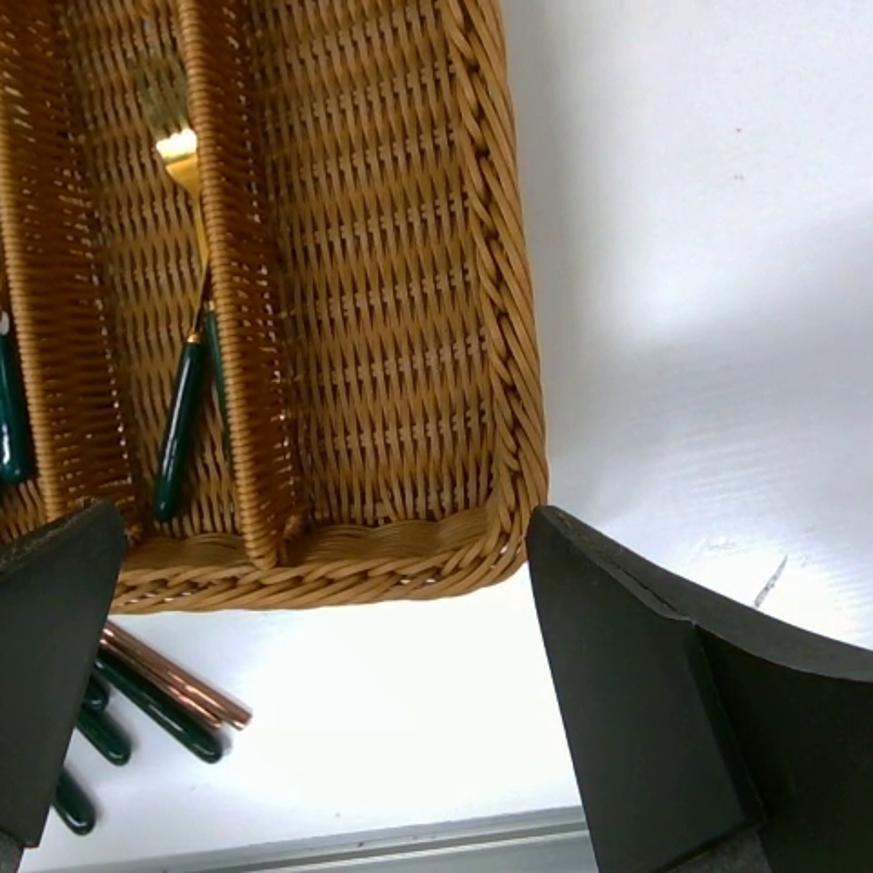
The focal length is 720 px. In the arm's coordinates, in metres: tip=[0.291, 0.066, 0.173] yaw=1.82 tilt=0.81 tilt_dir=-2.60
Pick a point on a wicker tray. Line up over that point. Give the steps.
Wicker tray: pixel (382, 477)
Going straight down, the gripper lands at: (442, 444)
Error right in the image: about -0.026 m
Error up in the image: about -0.015 m
Image right, in the arm's axes = (cos(yaw), sin(yaw)) = (cos(1.82), sin(1.82)) = (-0.247, 0.969)
Image up, in the arm's axes = (-sin(yaw), cos(yaw)) = (-0.969, -0.247)
Move = error right * image right + error up * image up = -0.026 * (-0.247, 0.969) + (-0.015) * (-0.969, -0.247) = (0.021, -0.021) m
Target = tip + move = (0.291, 0.066) + (0.021, -0.021) = (0.312, 0.045) m
Distance to move = sqrt(0.021^2 + (-0.021)^2) = 0.030 m
Lined up to begin with (within 0.02 m)? 0.030 >= 0.02, so no
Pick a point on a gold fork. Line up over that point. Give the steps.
Gold fork: pixel (160, 77)
Going straight down, the gripper lands at: (442, 444)
Error right in the image: about -0.122 m
Error up in the image: about 0.154 m
Image right, in the arm's axes = (cos(yaw), sin(yaw)) = (cos(1.82), sin(1.82)) = (-0.247, 0.969)
Image up, in the arm's axes = (-sin(yaw), cos(yaw)) = (-0.969, -0.247)
Move = error right * image right + error up * image up = -0.122 * (-0.247, 0.969) + 0.154 * (-0.969, -0.247) = (-0.119, -0.156) m
Target = tip + move = (0.291, 0.066) + (-0.119, -0.156) = (0.172, -0.090) m
Distance to move = sqrt((-0.119)^2 + (-0.156)^2) = 0.196 m
Lined up to begin with (within 0.02 m)? 0.196 >= 0.02, so no
